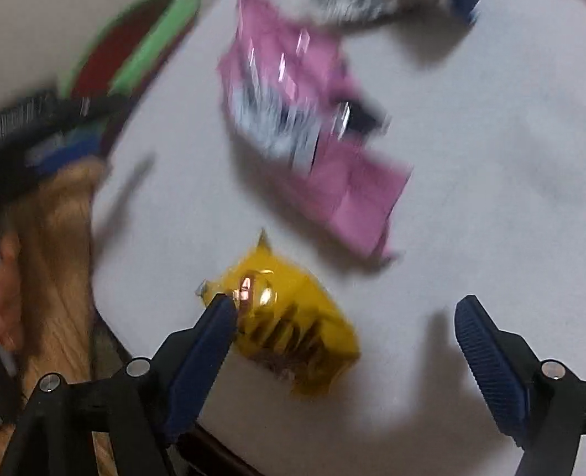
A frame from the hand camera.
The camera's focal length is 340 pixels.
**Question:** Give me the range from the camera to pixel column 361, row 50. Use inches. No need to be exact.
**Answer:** Approximately 7in.

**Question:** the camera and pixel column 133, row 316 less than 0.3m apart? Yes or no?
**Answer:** Yes

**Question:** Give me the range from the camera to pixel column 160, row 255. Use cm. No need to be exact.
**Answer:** 21cm.

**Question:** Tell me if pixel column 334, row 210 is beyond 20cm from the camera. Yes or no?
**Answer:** No

